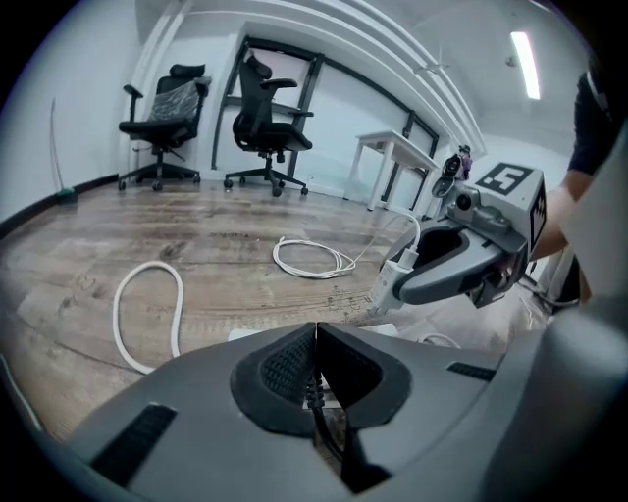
Input: Which one's nearer, the white charger at (x=400, y=273) or pixel (x=323, y=244)?
Output: Comparing how far the white charger at (x=400, y=273) and pixel (x=323, y=244) are from the camera, the nearer is the white charger at (x=400, y=273).
Input: how far the white charger at (x=400, y=273) from pixel (x=438, y=271)
Use centimeters.
Output: Measured in 3D, the distance from the white charger at (x=400, y=273) to pixel (x=438, y=271) is 3.2 cm.
Input: What's the z-distance of pixel (x=279, y=128) from the camera (centimeters)?
Output: From the viewpoint of this photo, pixel (x=279, y=128) is 78.4 cm away.
Input: Which of the two, pixel (x=328, y=120) or pixel (x=438, y=271), is further from the camera?
Output: Of the two, pixel (x=328, y=120) and pixel (x=438, y=271), the farther is pixel (x=328, y=120).
Input: Pixel (x=404, y=151) vs pixel (x=211, y=224): how much deeper into the scene is the first (centimeters)?
Output: Measured from the camera, pixel (x=404, y=151) sits behind pixel (x=211, y=224) by 83.3 cm.
Input: Is pixel (x=410, y=325) out past 10 cm from the camera?
Output: yep
